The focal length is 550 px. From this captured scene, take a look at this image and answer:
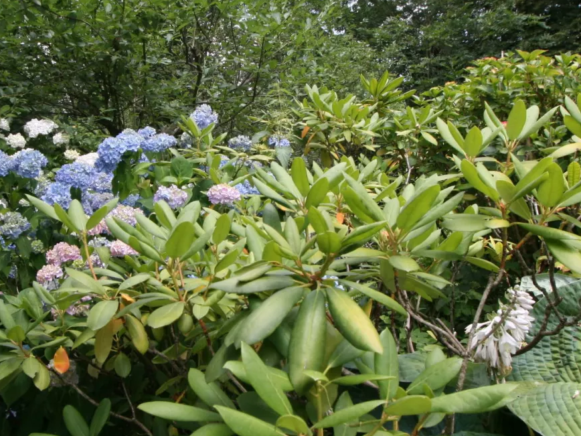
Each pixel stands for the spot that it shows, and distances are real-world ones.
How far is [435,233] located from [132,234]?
2.06 feet

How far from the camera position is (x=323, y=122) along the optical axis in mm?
2524

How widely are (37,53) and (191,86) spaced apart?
44.7 inches

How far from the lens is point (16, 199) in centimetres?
192

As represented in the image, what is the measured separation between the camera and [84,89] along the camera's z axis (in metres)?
4.01

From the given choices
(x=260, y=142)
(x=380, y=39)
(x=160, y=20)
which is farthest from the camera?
(x=380, y=39)

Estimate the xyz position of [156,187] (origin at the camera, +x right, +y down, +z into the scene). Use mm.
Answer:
(-528, -120, 2117)

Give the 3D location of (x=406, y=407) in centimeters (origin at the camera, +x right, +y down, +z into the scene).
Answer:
(17, 28, 84)

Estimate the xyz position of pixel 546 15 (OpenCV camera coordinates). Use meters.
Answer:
(5.76, -4.61, 13.54)

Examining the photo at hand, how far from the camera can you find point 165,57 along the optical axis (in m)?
4.04

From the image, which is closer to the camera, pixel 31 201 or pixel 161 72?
pixel 31 201

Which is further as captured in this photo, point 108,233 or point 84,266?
point 108,233

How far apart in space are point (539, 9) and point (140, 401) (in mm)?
15650

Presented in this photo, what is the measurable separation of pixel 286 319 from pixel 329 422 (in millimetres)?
283

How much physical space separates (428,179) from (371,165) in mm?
355

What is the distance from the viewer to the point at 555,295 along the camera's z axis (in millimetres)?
1240

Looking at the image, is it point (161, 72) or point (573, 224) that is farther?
point (161, 72)

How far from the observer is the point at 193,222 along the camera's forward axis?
1158mm

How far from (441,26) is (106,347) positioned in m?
12.7

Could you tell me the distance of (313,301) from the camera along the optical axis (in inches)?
36.3

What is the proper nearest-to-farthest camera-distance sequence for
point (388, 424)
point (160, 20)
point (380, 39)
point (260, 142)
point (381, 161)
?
point (388, 424)
point (381, 161)
point (260, 142)
point (160, 20)
point (380, 39)

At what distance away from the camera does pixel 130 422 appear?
151cm

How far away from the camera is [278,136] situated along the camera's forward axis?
272 centimetres
